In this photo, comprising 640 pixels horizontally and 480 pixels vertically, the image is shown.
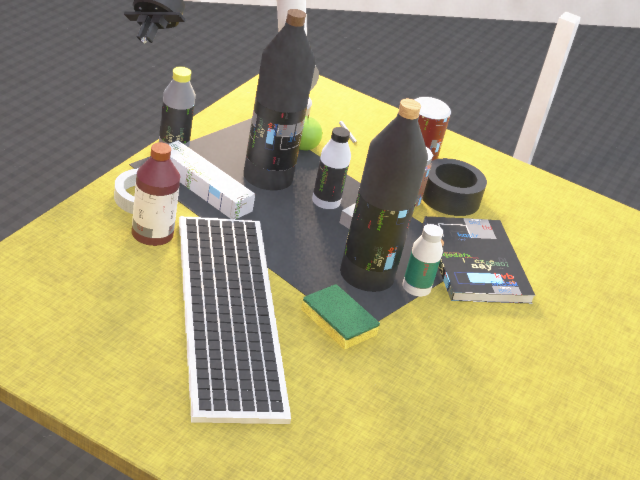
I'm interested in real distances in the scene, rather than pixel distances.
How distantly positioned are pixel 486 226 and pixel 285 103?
0.406m

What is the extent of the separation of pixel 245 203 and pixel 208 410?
1.515 feet

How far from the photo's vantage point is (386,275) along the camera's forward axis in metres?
1.668

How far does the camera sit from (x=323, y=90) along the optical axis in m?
2.174

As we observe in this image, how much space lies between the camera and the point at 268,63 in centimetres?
172.6

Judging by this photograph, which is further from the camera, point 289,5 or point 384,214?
point 289,5

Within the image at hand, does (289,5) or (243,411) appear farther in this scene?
(289,5)

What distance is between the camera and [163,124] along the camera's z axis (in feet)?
6.155

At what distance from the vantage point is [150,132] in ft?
11.131

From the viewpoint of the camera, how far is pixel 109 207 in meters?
1.737

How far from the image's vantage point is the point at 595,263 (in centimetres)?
185.1

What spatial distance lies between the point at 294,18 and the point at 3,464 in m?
1.175

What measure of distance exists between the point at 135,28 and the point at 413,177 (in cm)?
259.7

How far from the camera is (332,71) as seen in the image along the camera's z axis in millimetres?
3935

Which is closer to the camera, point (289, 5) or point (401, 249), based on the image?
point (401, 249)

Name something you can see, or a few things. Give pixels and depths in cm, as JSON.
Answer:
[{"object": "book", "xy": [480, 262], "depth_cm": 176.2}]

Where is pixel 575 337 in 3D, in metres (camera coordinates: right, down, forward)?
(0.397, 0.151, 1.679)

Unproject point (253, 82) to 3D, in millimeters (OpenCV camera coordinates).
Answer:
(-132, -313, 2150)
